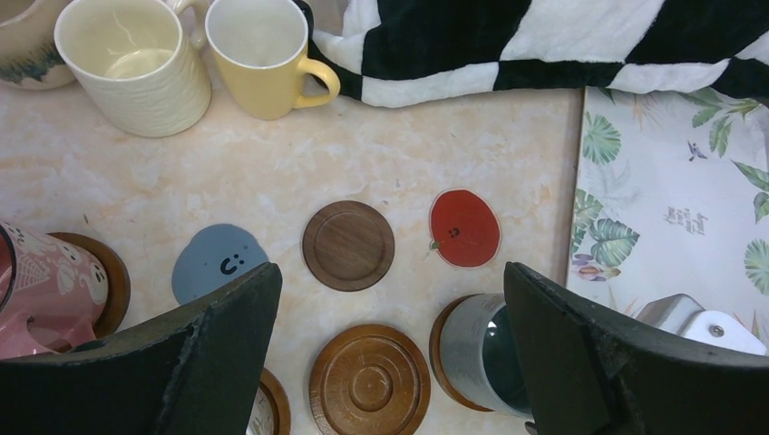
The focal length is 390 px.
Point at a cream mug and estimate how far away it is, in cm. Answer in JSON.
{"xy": [129, 54], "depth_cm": 38.0}
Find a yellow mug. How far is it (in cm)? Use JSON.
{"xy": [257, 32], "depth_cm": 35.3}
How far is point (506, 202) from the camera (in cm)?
43.9
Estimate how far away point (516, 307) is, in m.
0.132
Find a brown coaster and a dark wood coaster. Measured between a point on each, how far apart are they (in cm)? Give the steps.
Brown coaster: at (369, 378), depth ~ 35.3 cm
Dark wood coaster: at (442, 378), depth ~ 36.5 cm
Gap in the image plane ~ 6.7 cm
Depth gap = 36.5 - 35.3 = 1.2 cm
Total distance = sqrt(gap in the image plane**2 + depth gap**2) = sqrt(6.7**2 + 1.2**2) = 6.8 cm
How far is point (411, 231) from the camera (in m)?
0.406
